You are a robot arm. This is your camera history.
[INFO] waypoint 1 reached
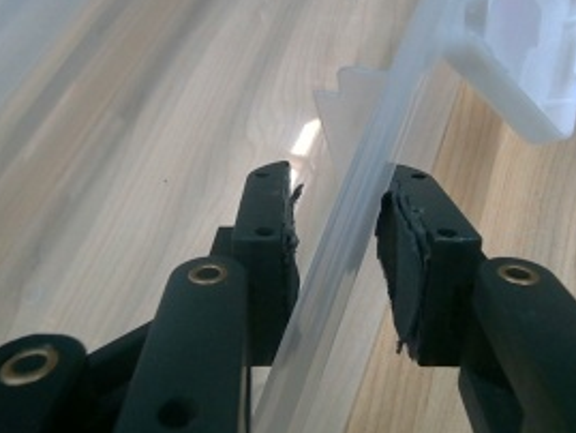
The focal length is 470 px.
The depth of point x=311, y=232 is 193 millimetres.
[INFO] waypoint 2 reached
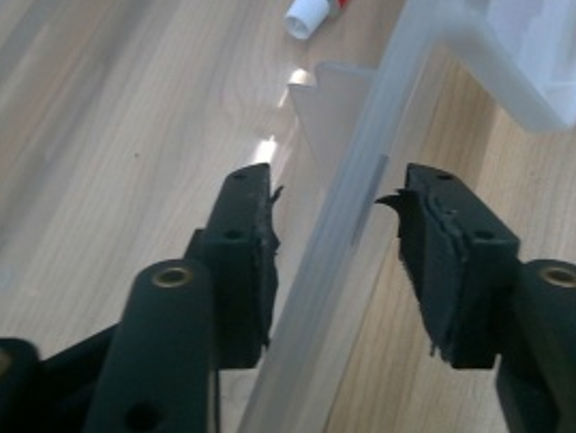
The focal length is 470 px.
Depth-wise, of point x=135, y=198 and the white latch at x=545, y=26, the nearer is the white latch at x=545, y=26.
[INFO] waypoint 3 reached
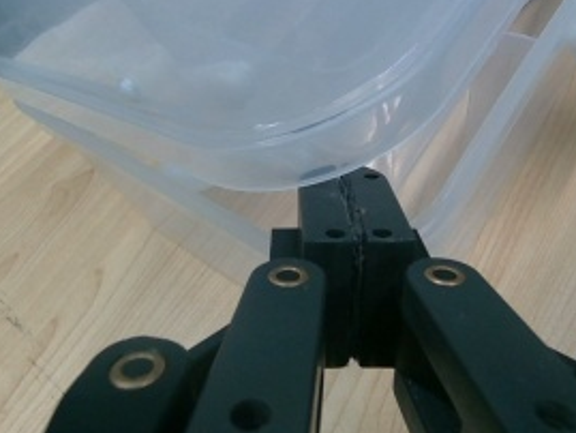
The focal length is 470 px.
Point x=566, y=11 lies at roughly 146 millimetres from the camera.
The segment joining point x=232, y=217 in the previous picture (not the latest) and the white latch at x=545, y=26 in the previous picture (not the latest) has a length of 99 millimetres.
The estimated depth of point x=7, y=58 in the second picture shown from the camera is 247 millimetres.
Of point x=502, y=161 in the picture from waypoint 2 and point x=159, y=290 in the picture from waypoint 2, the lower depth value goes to point x=159, y=290 in the picture from waypoint 2.
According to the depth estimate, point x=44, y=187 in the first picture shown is 240 millimetres from the camera.
